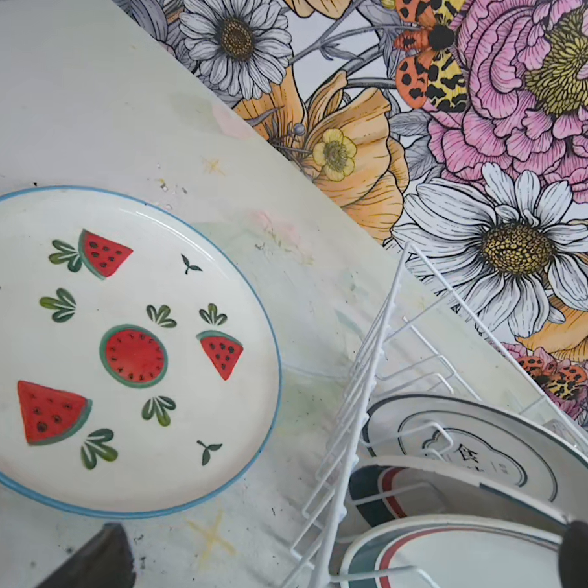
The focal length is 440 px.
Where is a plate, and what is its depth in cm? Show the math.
Position in the image: (89, 330)
Endpoints: (22, 493), (164, 211)
Size in the image = sqrt((164 - 22)**2 + (493 - 211)**2) = 316 px
Real size ~ 19.8 cm
Depth = focal length * real size / size in the image = 440 * 19.8 / 316 = 27.6 cm
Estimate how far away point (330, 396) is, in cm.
38.9
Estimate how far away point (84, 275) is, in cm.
27.6
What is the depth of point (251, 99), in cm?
54.7
